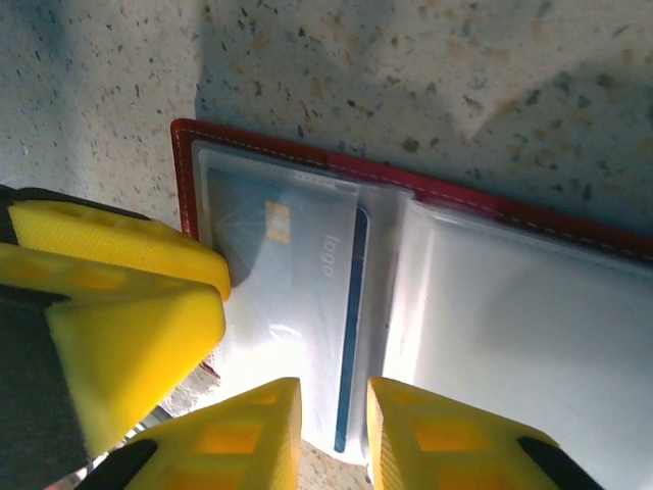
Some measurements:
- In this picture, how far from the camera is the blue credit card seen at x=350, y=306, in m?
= 0.106
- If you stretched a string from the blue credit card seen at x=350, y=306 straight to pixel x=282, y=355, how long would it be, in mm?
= 38
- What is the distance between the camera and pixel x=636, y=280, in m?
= 0.066
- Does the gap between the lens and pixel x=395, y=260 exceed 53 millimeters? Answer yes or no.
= Yes
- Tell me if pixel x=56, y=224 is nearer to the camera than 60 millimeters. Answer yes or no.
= No
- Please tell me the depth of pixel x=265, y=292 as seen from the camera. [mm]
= 124
